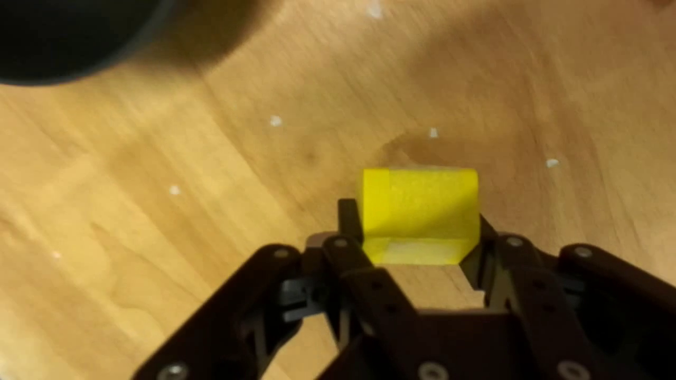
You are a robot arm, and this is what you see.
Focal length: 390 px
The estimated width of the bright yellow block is 0.043 m.
